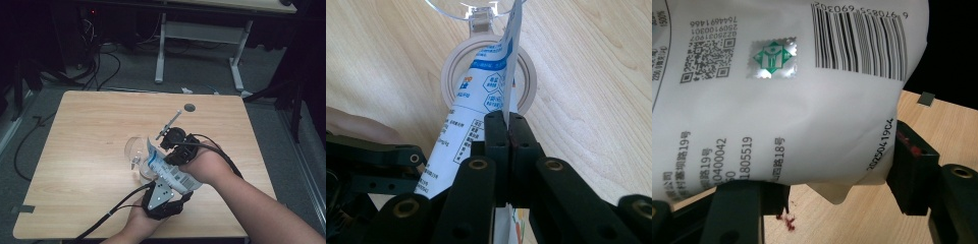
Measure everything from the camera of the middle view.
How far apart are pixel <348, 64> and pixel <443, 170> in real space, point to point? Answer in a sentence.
A string stretched from pixel <348, 64> to pixel <443, 170> would measure 22.6 centimetres.

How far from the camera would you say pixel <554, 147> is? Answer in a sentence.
Pixel <554, 147> has a depth from the camera of 27.3 centimetres.

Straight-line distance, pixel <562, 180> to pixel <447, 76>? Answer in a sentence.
Measured in 3D, the distance from pixel <562, 180> to pixel <447, 76> is 13.8 centimetres.

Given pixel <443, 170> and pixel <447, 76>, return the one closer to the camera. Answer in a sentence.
Weighing pixel <443, 170> against pixel <447, 76> for camera distance, the nearer is pixel <443, 170>.

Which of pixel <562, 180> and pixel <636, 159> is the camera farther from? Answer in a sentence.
Of pixel <562, 180> and pixel <636, 159>, the camera is farther from pixel <636, 159>.

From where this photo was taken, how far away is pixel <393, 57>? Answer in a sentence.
The image puts pixel <393, 57> at a depth of 27.1 centimetres.

